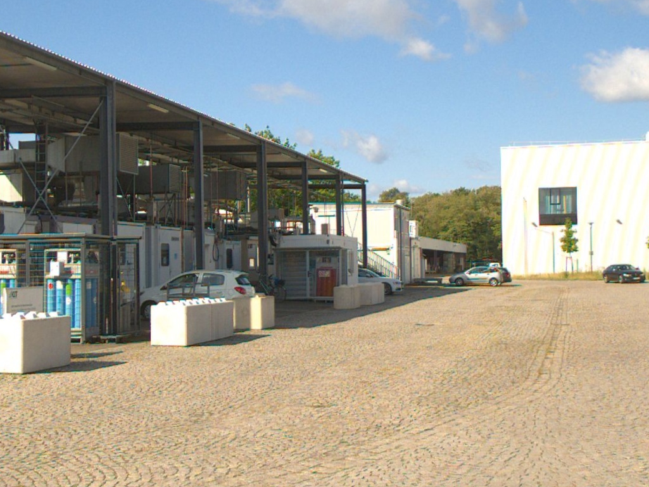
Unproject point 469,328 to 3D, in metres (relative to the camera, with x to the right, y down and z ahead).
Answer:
(3.85, 2.16, 27.42)

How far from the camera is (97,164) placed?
3527cm

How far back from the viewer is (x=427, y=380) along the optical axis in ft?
49.5

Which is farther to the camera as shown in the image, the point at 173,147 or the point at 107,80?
the point at 173,147

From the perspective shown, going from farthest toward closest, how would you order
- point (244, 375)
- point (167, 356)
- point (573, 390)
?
1. point (167, 356)
2. point (244, 375)
3. point (573, 390)

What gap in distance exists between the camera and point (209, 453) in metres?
9.25

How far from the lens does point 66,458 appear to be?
8960 millimetres

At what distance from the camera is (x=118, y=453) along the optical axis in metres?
9.20

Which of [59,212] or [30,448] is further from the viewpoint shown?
[59,212]

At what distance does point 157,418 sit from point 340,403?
250 centimetres

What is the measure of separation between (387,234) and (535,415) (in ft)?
210

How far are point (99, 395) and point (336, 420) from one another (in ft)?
11.8

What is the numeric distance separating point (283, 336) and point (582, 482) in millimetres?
17009

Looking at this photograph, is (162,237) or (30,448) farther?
(162,237)

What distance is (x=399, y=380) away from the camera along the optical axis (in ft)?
50.2

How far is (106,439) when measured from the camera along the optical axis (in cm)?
994

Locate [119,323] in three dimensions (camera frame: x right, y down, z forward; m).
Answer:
(-4.73, 1.77, 23.31)

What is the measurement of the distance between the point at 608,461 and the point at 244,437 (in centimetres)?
356

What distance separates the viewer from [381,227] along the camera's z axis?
75.0m

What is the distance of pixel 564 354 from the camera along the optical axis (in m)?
19.2

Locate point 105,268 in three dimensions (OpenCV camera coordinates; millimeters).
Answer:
(-4957, 529, 22909)

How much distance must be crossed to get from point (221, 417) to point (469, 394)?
3.38 meters

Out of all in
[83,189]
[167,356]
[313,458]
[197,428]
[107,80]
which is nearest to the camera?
[313,458]
